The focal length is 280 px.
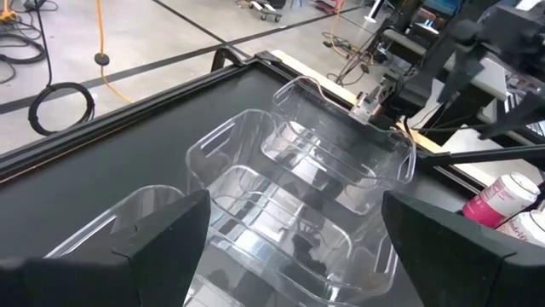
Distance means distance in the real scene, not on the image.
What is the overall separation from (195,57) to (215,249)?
257.8 cm

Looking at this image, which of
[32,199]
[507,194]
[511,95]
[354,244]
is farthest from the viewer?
[511,95]

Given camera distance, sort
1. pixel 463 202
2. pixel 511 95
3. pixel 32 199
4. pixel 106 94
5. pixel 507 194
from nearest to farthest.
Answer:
1. pixel 32 199
2. pixel 507 194
3. pixel 463 202
4. pixel 511 95
5. pixel 106 94

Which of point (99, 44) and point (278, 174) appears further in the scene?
point (99, 44)

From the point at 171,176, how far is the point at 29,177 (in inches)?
6.55

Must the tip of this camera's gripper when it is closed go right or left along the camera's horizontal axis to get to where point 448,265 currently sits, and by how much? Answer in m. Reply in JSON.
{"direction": "right", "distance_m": 0.035}

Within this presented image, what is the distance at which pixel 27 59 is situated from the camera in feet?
5.644

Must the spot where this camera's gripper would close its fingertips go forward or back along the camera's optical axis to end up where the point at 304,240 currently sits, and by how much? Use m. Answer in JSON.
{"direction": "forward", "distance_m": 0.291}

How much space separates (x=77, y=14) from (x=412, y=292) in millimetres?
3116

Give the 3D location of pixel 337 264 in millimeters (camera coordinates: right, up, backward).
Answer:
(89, -153, -389)

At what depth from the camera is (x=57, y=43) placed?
2.011 meters

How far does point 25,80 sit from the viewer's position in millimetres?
1607

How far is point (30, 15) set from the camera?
2087mm

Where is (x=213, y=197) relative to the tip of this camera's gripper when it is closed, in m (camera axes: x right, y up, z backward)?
(-0.099, -0.040, -0.289)

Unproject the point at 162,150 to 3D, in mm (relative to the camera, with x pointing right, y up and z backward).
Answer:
(-182, 10, -446)

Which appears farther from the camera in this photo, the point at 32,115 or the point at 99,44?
the point at 99,44

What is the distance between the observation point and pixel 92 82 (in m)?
1.844

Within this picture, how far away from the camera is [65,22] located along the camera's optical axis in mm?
2235

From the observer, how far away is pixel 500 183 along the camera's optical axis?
0.550 m

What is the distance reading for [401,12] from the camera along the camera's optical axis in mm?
1097

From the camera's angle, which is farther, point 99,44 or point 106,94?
point 99,44

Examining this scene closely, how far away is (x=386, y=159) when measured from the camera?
59.4 centimetres

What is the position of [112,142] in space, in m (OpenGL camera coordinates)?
(-0.250, 0.021, -0.423)

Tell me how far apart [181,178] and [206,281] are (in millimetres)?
162

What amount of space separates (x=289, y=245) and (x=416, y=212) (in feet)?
1.049

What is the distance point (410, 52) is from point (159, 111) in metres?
0.968

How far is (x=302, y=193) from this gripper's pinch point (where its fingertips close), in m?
0.363
